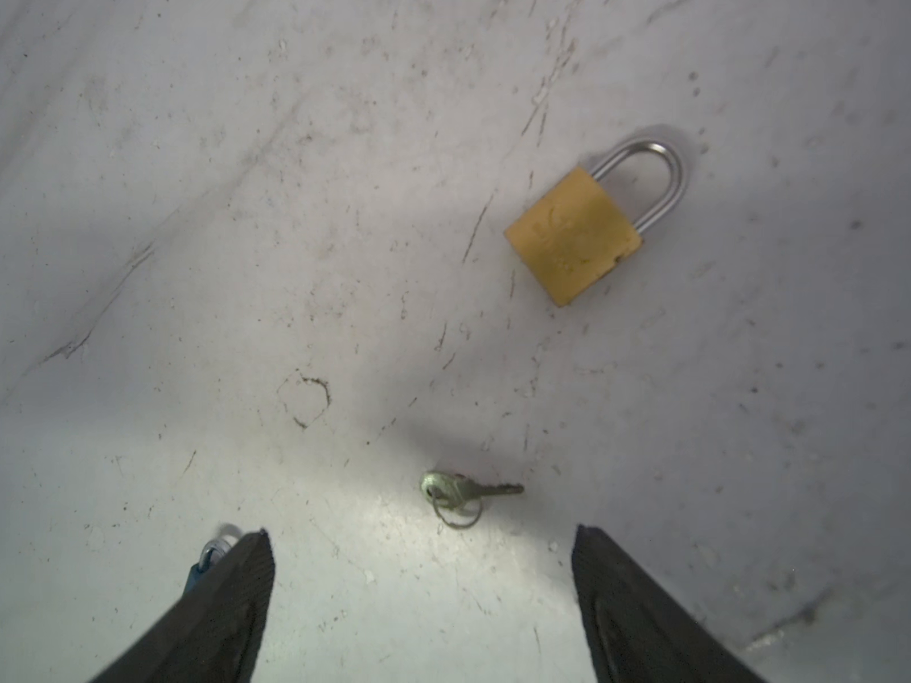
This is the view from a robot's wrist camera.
For a loop over y counting down from height-1 in top-left-origin pixel coordinates, which is reached first, the brass padlock or the small key located at <450, 492>? the small key
If detections are sorted by top-left-origin y in ascending order, which comes first, the brass padlock or the small key located at <450, 492>? the brass padlock
